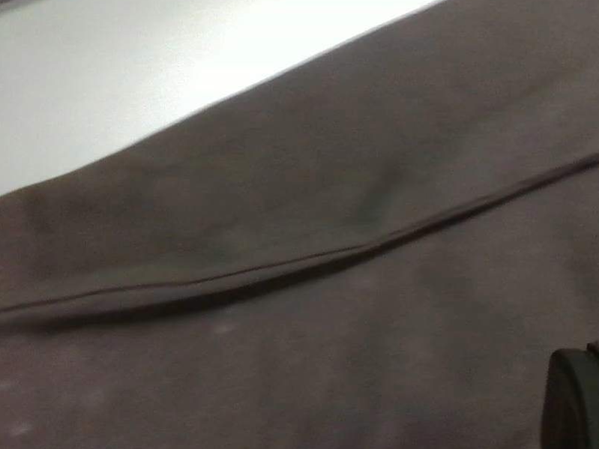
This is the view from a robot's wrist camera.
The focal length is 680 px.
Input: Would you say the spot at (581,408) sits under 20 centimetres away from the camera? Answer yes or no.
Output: Yes
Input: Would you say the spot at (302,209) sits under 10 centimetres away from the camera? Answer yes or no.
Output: No
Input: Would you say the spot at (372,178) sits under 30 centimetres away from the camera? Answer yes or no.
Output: Yes
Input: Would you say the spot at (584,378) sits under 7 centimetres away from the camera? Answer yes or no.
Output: No
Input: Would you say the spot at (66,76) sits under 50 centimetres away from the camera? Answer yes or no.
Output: Yes
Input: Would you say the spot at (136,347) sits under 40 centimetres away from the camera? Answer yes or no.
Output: Yes
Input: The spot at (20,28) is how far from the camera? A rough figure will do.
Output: The spot at (20,28) sits about 23 centimetres away.
